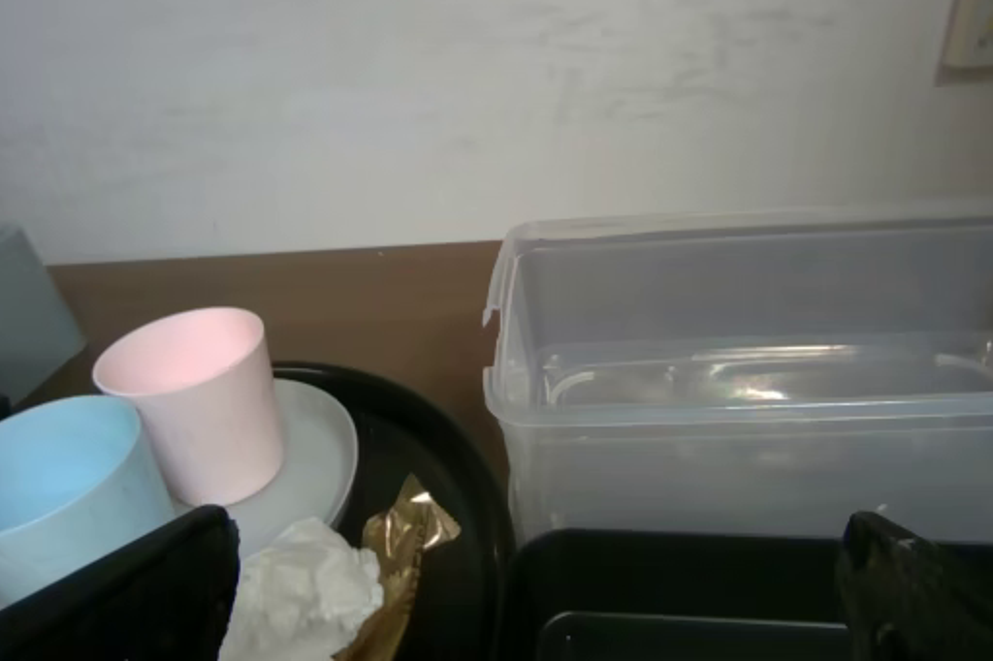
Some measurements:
Toward which side of the image, left or right, must the plate located at (309, 489) move to be horizontally centred? -> right
Moving the round tray located at (412, 440) toward the small pale blue cylindrical cup located at (45, 493): is that a move to the left or to the right in this view? -> left
Is 30 cm forward too short, in the sense that the gripper's fingertips would stop short of the small pale blue cylindrical cup located at (45, 493)? -> no
